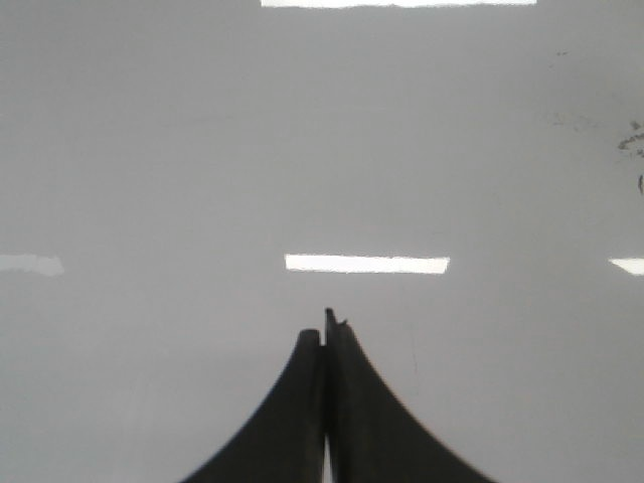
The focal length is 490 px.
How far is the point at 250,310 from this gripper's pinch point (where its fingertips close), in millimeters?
258

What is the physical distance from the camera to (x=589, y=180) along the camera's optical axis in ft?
1.259

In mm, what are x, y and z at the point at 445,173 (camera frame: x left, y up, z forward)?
(-98, 44, 384)

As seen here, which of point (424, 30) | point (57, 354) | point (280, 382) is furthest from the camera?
point (424, 30)

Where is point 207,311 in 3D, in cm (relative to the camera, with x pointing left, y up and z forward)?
(8.2, -6.0, 36.7)

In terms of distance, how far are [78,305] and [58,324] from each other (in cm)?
1.9

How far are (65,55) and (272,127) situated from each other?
6.99 inches

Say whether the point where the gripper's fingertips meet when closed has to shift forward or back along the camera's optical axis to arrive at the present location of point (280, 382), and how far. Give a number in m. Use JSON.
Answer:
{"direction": "back", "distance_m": 0.028}

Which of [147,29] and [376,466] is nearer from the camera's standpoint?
[376,466]

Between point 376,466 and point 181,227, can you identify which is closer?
point 376,466

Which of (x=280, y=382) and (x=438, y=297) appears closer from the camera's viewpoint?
(x=280, y=382)

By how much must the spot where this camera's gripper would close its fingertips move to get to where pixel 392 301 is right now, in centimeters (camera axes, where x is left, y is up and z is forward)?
(-5.2, -2.1, 25.1)

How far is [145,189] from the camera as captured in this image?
0.384m

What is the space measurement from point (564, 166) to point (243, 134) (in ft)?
0.822

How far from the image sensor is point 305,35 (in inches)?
15.95

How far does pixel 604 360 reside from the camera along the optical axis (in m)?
0.361

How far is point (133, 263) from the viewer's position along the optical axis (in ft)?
1.223

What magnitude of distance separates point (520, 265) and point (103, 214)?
317mm

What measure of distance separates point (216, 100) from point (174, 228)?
10.8 cm

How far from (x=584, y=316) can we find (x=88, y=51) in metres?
0.435

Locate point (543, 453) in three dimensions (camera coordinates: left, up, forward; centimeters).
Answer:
(-15.8, -15.7, 35.1)

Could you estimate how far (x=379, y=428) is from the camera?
0.239ft

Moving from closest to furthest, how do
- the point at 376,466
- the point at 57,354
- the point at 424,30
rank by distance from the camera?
the point at 376,466
the point at 57,354
the point at 424,30

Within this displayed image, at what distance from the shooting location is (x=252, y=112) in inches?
15.54

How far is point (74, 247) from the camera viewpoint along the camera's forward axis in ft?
1.232

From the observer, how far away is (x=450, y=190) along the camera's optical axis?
381 millimetres

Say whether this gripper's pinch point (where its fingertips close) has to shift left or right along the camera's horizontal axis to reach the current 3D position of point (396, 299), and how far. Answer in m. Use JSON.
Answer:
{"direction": "right", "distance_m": 0.055}
